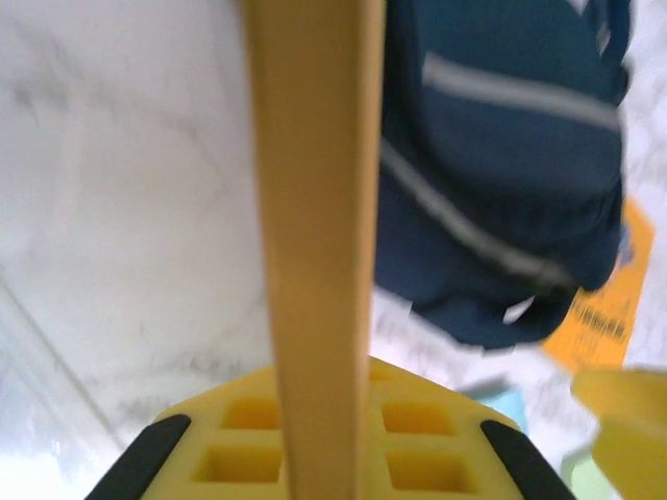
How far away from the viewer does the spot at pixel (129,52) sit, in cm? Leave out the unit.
19.0

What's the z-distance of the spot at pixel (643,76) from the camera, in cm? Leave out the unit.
49.0

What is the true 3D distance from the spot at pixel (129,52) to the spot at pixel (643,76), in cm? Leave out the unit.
57.5

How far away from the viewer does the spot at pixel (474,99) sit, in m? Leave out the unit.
0.218

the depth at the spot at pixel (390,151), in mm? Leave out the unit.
201

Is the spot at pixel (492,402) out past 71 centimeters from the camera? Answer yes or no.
No

